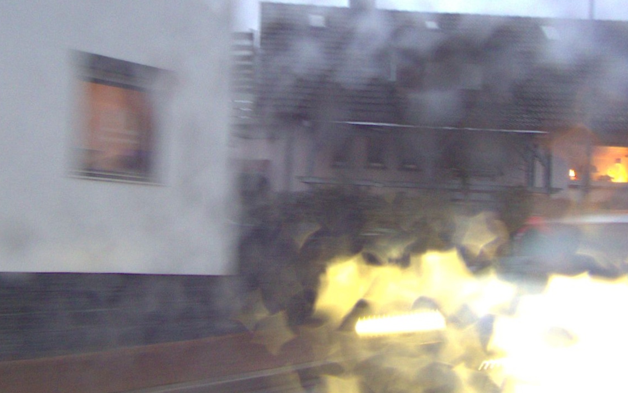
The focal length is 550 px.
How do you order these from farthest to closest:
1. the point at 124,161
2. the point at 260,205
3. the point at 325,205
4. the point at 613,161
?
the point at 613,161, the point at 260,205, the point at 325,205, the point at 124,161

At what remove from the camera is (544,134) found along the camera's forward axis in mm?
15444

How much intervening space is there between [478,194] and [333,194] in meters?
6.06

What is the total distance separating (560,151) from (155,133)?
14.8 meters

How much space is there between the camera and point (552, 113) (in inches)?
689

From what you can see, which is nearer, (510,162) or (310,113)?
(310,113)

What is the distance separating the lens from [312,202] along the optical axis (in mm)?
12167

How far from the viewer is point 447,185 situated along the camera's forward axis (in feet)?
49.4

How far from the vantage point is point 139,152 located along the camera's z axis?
20.9 ft

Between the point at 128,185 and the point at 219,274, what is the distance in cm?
153

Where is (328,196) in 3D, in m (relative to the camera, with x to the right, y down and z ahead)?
(0.29, 0.01, 11.58)

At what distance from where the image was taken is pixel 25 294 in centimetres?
519

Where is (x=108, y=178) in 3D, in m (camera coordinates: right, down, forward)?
(-2.26, -0.19, 5.80)

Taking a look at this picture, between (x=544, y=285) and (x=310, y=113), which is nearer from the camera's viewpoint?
(x=544, y=285)

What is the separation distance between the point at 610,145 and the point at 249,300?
15357 millimetres

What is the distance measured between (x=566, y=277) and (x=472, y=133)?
11.0m

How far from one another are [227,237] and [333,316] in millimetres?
2143

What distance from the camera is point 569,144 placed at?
58.5ft

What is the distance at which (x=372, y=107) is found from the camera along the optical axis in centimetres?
1678

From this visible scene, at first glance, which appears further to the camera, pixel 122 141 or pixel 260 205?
pixel 260 205

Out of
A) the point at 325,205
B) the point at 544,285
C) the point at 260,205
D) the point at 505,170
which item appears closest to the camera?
the point at 544,285

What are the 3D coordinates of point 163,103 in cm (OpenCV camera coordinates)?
(-175, -103, 621)

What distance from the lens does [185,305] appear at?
20.6ft
